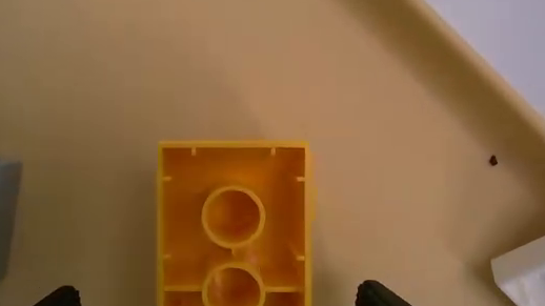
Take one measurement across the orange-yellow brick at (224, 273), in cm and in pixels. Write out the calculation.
Actual size ≈ 3.2 cm
Endpoints: (158, 273), (310, 273)
Apparent size = 310 - 158 = 152 px
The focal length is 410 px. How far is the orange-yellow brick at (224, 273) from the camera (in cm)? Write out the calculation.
Depth = focal length · actual size / apparent size = 410 · 3.2 / 152 = 8.6 cm
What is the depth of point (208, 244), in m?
0.091
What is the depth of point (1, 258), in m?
0.110
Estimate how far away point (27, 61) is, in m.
0.110
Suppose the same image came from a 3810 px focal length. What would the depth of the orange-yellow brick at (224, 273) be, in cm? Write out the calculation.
Depth = focal length · actual size / apparent size = 3810 · 3.2 / 152 = 80.2 cm
